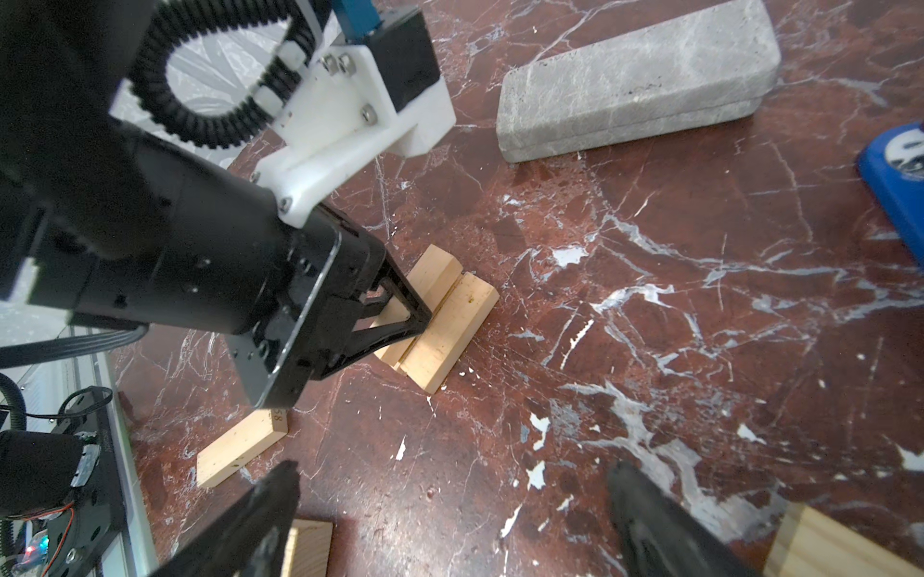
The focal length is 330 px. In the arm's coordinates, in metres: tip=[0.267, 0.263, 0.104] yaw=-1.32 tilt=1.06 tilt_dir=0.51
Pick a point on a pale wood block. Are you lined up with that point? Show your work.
Pale wood block: pixel (434, 353)
Going straight down, the gripper lands at: (522, 485)
Offset right in the image ≈ -0.044 m
Offset up in the image ≈ 0.069 m
Image right, in the arm's axes = (cos(yaw), sin(yaw)) = (cos(-1.32), sin(-1.32)) = (0.248, -0.969)
Image up, in the arm's axes = (-sin(yaw), cos(yaw)) = (0.969, 0.248)
Move = offset right × image right + offset up × image up = -0.044 × (0.248, -0.969) + 0.069 × (0.969, 0.248) = (0.056, 0.060) m
Goal = tip + move = (0.267, 0.263) + (0.056, 0.060) = (0.323, 0.323) m
Length of the move = √(0.056² + 0.060²) = 0.082 m
Lined up (within 0.02 m)? 0.082 ≥ 0.02, so no
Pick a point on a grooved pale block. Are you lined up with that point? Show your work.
Grooved pale block: pixel (434, 273)
Going straight down, the gripper lands at: (522, 485)
Offset right in the image ≈ -0.036 m
Offset up in the image ≈ 0.113 m
Image right, in the arm's axes = (cos(yaw), sin(yaw)) = (cos(-1.32), sin(-1.32)) = (0.248, -0.969)
Image up, in the arm's axes = (-sin(yaw), cos(yaw)) = (0.969, 0.248)
Move = offset right × image right + offset up × image up = -0.036 × (0.248, -0.969) + 0.113 × (0.969, 0.248) = (0.101, 0.063) m
Goal = tip + move = (0.267, 0.263) + (0.101, 0.063) = (0.368, 0.326) m
Length of the move = √(0.101² + 0.063²) = 0.119 m
Lined up (within 0.02 m)? 0.119 ≥ 0.02, so no
